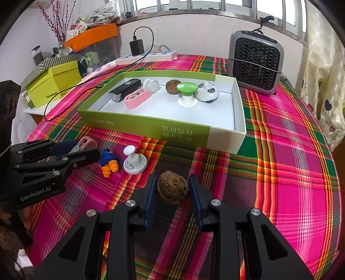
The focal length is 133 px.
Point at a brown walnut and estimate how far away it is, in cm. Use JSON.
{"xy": [172, 189], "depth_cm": 10.6}
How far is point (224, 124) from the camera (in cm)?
17.3
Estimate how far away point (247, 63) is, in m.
0.194
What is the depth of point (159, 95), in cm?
23.1
